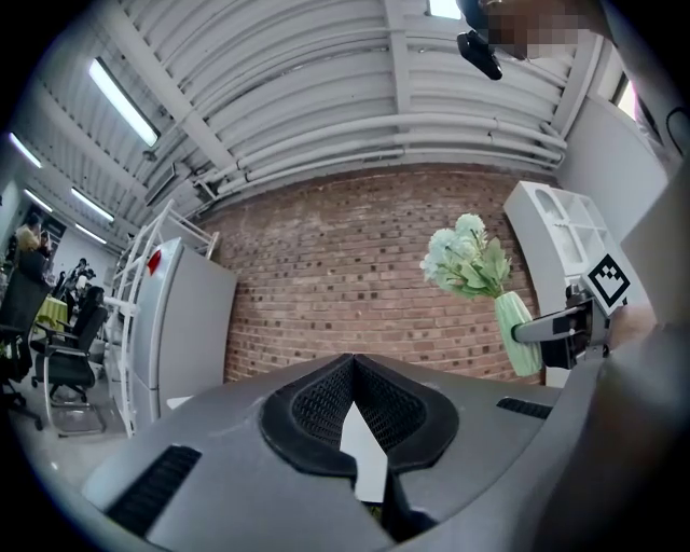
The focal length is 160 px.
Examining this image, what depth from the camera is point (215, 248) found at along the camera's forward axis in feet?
4.784

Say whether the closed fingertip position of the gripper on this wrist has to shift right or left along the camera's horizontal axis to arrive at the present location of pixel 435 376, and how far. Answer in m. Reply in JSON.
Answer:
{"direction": "right", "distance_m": 0.037}

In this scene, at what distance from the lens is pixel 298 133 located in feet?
4.154

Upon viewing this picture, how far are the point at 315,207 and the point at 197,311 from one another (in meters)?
1.138

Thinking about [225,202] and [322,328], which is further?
[225,202]

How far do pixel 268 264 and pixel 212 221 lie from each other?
53.93 inches

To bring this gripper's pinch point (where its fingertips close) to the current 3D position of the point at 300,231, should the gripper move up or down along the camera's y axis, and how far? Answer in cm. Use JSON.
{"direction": "up", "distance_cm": 40.5}

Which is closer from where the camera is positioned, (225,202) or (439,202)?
(439,202)

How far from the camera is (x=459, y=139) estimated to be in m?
0.932

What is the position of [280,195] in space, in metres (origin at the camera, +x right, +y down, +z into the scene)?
(-0.684, -0.805, 1.474)

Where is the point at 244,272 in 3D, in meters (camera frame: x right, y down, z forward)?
(-0.875, -0.030, 1.229)

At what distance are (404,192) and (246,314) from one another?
152.1cm

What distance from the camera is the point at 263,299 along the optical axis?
1.095m

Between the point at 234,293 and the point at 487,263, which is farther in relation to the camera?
the point at 234,293

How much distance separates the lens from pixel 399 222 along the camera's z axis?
42.11 inches

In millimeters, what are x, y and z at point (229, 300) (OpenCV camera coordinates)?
(-879, 179, 1036)

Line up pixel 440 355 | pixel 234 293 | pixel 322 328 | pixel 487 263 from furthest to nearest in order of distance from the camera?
pixel 234 293, pixel 322 328, pixel 440 355, pixel 487 263

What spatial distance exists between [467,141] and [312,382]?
5.702ft

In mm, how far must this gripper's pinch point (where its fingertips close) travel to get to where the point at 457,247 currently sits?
252

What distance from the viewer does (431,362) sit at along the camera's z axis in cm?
74.5

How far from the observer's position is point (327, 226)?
1.189m

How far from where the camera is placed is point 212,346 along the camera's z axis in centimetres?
85.3

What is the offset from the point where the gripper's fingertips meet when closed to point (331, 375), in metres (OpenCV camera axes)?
(-0.018, 0.002, -0.027)

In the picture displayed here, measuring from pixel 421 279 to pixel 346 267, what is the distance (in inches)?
18.10

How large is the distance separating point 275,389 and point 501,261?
328 mm

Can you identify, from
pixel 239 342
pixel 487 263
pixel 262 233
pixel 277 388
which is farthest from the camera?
pixel 262 233

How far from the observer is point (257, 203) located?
5.036ft
